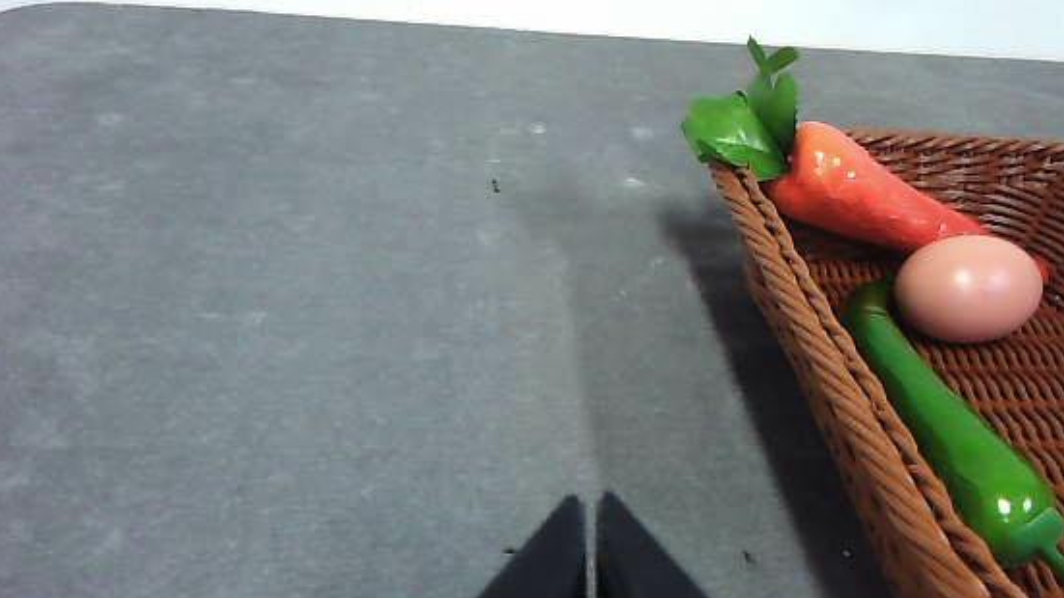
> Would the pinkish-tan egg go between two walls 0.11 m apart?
Yes.
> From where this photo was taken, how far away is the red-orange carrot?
0.374 m.
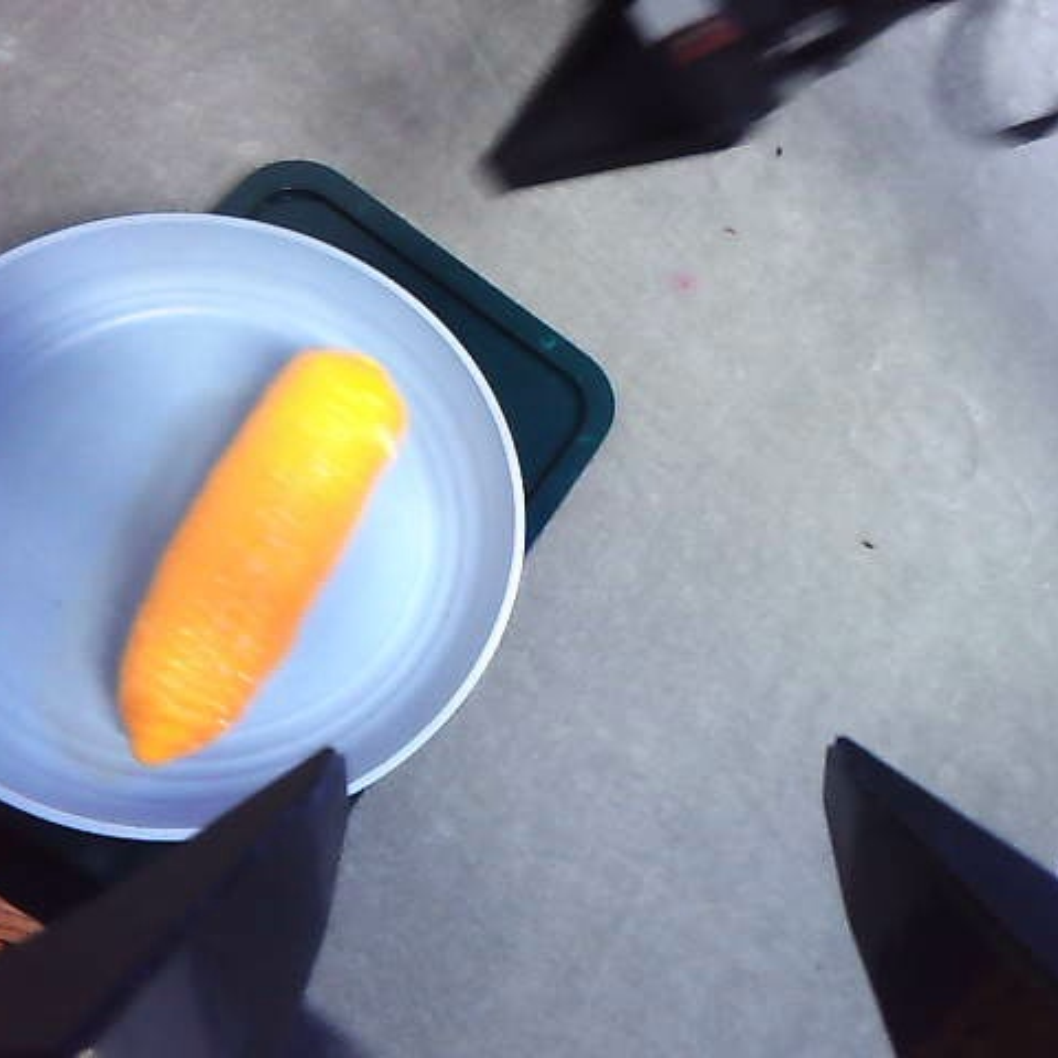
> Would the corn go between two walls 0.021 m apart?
No.
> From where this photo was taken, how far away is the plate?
0.330 m.
